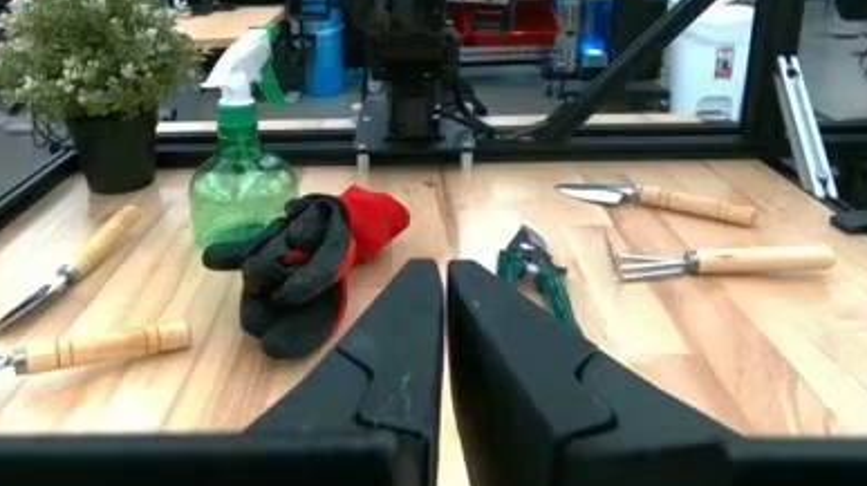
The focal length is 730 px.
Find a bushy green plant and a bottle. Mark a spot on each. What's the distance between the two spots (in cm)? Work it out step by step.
Bushy green plant: pixel (92, 61), depth ~ 61.7 cm
Bottle: pixel (247, 180), depth ~ 52.2 cm
Gap across the image ~ 18.0 cm
Depth gap = 61.7 - 52.2 = 9.5 cm
Total distance = sqrt(gap across the image**2 + depth gap**2) = sqrt(18.0**2 + 9.5**2) = 20.4 cm
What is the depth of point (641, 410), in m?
0.062
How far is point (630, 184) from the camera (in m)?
0.665
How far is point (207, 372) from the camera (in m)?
0.421
